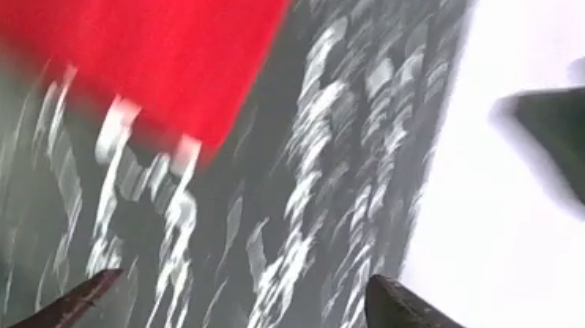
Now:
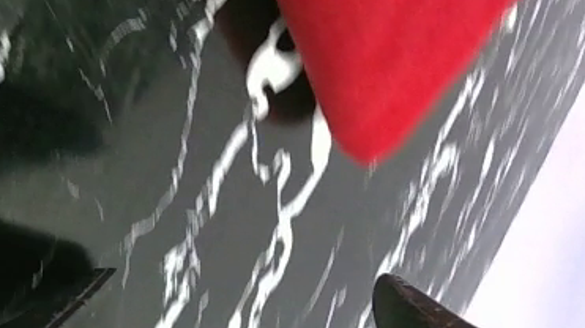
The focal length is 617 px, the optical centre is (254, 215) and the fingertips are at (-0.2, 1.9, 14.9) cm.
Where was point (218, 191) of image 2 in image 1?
[115, 193]
